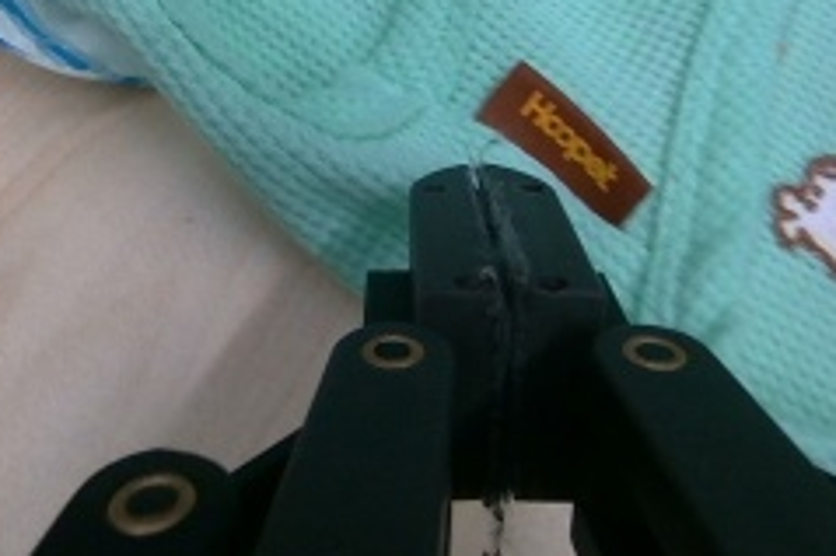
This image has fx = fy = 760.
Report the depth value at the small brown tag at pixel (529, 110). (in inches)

4.6 inches or so.

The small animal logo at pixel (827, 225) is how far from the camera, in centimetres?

Its depth is about 11.7 centimetres.

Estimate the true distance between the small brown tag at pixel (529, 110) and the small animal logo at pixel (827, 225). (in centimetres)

approx 5.0 centimetres

